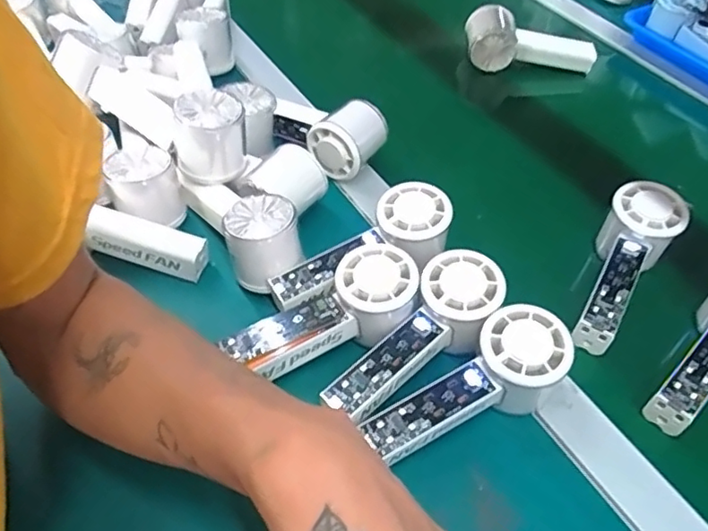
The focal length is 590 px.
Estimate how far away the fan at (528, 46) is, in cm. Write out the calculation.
Edge pixels: (467, 42), (594, 45)
Physical size: about 14.9 cm
Size in the image = sqrt((594 - 467)^2 + (45 - 42)^2) = 127 px
Depth = focal length * physical size / size in the image = 590 * 14.9 / 127 = 69.2 cm
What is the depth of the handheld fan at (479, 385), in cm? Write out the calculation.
Edge pixels: (387, 465), (561, 320)
Physical size: about 14.7 cm
Size in the image = sqrt((561 - 387)^2 + (465 - 320)^2) = 226 px
Depth = focal length * physical size / size in the image = 590 * 14.7 / 226 = 38.4 cm
